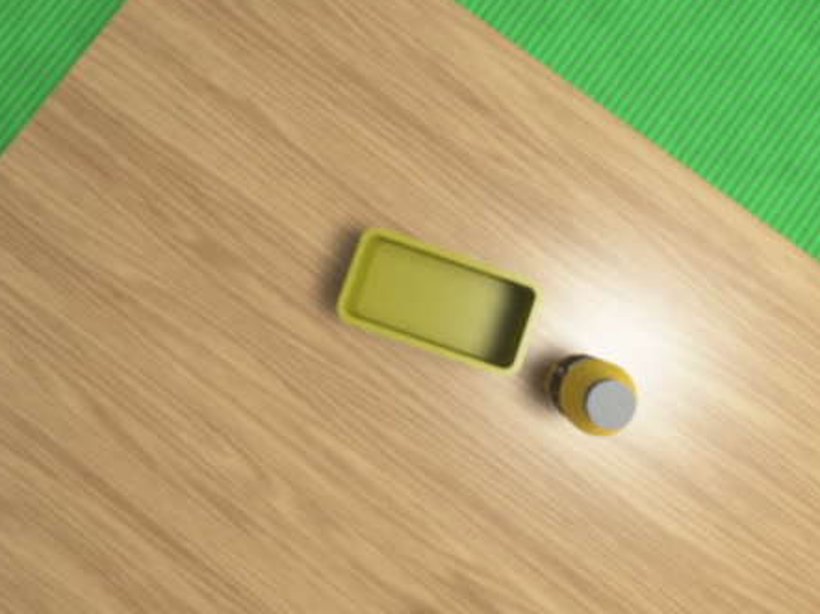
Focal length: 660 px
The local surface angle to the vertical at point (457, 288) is 90 degrees.
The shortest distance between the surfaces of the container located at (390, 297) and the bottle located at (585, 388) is 3.0cm.
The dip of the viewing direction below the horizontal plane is 86 degrees.
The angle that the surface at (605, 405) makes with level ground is 0 degrees.
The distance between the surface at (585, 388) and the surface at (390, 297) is 16.7cm.
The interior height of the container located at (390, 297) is 5.8cm.
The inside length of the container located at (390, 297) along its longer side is 12.2cm.
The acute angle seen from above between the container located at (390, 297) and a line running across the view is 19 degrees.
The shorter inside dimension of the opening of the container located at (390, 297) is 5.9cm.
